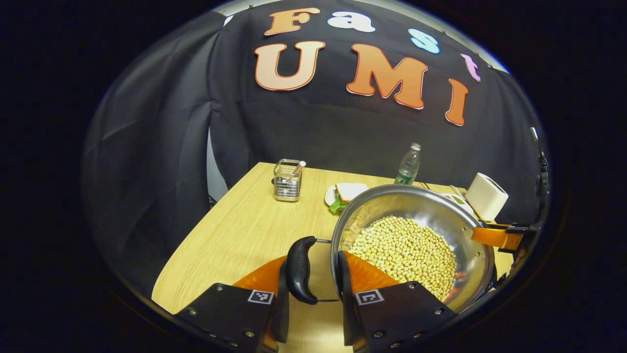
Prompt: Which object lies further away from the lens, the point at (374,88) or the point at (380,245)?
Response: The point at (374,88)

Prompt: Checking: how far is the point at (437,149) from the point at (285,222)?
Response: Roughly 75.1 cm

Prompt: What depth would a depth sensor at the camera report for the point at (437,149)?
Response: Roughly 57.2 cm

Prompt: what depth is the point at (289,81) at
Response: Roughly 55.3 cm

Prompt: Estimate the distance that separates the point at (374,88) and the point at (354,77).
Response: Roughly 10.0 cm

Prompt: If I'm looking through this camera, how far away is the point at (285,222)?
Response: Roughly 35.2 cm

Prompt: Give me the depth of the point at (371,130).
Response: Roughly 62.9 cm

